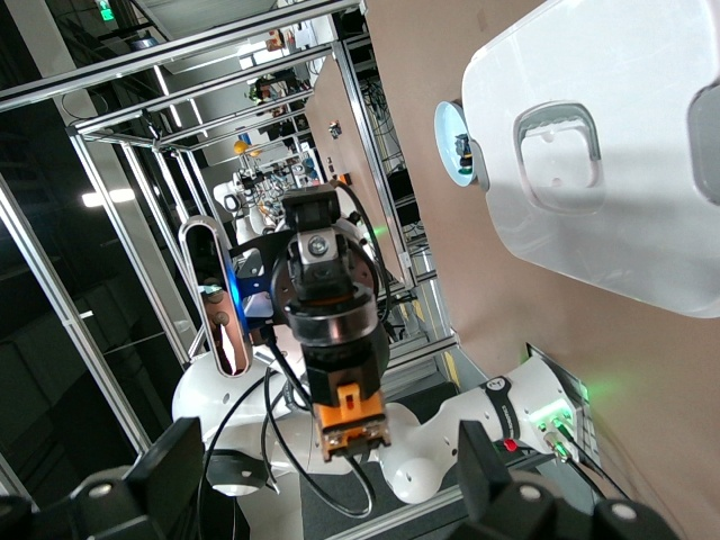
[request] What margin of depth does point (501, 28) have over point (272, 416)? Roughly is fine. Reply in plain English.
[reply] Depth-wise, point (501, 28) exceeds point (272, 416) by 9 cm.
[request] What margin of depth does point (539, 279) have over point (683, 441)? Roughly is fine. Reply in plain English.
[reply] Depth-wise, point (539, 279) exceeds point (683, 441) by 24 cm.
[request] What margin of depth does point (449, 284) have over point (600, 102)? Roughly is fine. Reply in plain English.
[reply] Depth-wise, point (449, 284) exceeds point (600, 102) by 112 cm.
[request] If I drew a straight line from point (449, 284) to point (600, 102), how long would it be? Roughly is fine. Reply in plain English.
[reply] The distance separating point (449, 284) and point (600, 102) is roughly 114 cm.
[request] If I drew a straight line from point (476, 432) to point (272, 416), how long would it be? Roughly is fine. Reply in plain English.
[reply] Measured in 3D, the distance from point (476, 432) to point (272, 416) is 48 cm.
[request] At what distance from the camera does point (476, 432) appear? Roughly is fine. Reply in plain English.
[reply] Relative to the camera, point (476, 432) sits at a depth of 14 cm.
